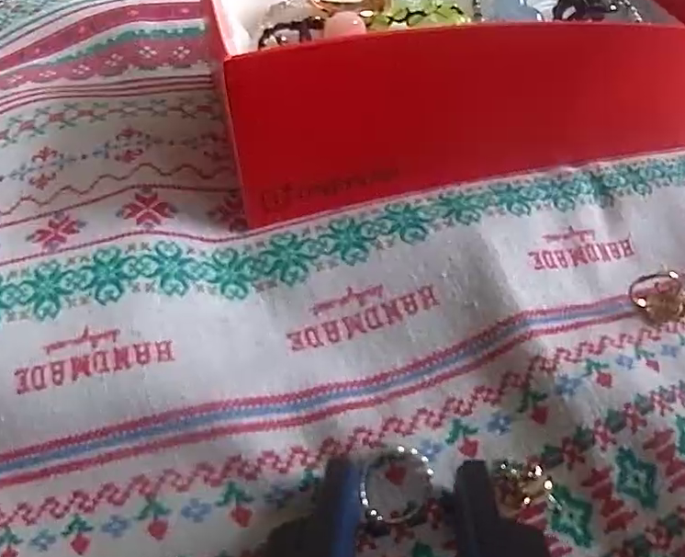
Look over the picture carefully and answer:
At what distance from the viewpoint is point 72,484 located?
10.9cm

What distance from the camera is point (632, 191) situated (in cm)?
16.9

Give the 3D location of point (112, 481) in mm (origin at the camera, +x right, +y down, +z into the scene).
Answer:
(-51, 42, 110)

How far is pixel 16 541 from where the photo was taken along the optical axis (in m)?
0.10

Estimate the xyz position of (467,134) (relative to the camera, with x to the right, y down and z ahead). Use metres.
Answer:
(0.035, -0.042, 0.156)

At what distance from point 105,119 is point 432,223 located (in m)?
0.12

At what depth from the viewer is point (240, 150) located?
138mm

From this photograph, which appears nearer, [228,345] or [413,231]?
[228,345]

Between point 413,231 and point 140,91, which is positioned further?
point 140,91

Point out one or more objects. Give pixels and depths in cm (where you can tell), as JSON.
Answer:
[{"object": "silver ring", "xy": [392, 489]}, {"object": "patterned cloth", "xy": [61, 276], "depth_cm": 13.4}, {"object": "red box", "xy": [474, 98], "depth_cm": 14.6}]

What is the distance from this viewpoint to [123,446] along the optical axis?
0.374ft

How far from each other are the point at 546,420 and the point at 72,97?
19.0 centimetres

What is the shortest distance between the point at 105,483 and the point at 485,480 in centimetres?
8.1

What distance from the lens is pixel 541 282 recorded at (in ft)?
0.48

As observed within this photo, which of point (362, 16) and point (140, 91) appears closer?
point (362, 16)

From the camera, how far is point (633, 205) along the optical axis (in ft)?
0.54

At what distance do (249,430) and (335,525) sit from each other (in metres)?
0.04

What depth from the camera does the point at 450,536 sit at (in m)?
0.11
